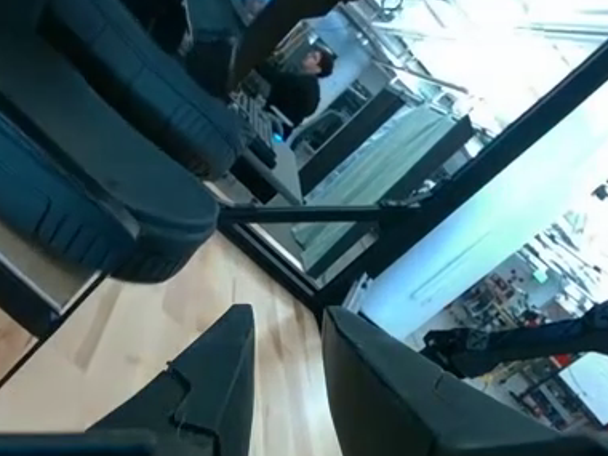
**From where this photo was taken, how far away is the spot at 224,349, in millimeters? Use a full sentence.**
The distance from the camera to the spot at 224,349 is 80 mm.

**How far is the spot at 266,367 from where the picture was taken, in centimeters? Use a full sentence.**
The camera sees the spot at 266,367 at a depth of 57.3 cm.

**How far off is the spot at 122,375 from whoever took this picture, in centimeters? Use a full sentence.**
The spot at 122,375 lies at roughly 37.8 cm from the camera.

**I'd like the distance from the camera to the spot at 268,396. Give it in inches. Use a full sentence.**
The z-distance from the camera to the spot at 268,396 is 20.9 in.

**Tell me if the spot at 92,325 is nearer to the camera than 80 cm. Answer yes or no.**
Yes.

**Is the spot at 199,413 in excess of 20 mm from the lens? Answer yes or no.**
Yes.

